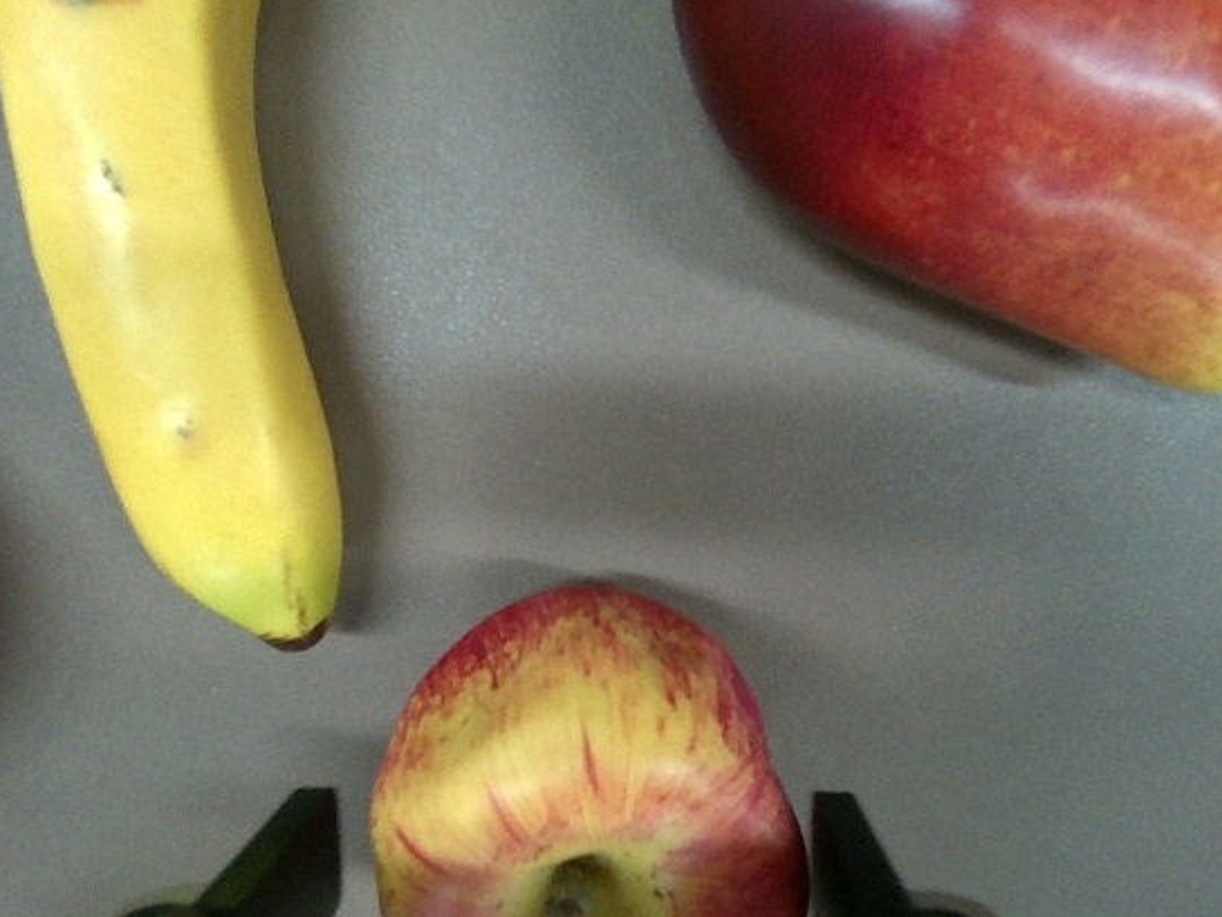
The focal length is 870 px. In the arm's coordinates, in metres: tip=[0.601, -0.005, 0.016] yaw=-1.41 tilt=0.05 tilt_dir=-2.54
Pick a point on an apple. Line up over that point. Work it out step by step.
Apple: pixel (588, 817)
Where the gripper would land: (573, 844)
Gap right in the image: about 0.004 m
Gap up in the image: about 0.028 m
Image right, in the arm's axes = (cos(yaw), sin(yaw)) = (cos(-1.41), sin(-1.41)) = (0.160, -0.987)
Image up, in the arm's axes = (-sin(yaw), cos(yaw)) = (0.987, 0.160)
Move = gap right * image right + gap up * image up = 0.004 * (0.160, -0.987) + 0.028 * (0.987, 0.160) = (0.028, 0.001) m
Goal = tip + move = (0.601, -0.005) + (0.028, 0.001) = (0.629, -0.004) m
Length of the move = sqrt(0.028^2 + 0.001^2) = 0.028 m
Lined up to begin with (within 0.02 m)? 0.028 >= 0.02, so no
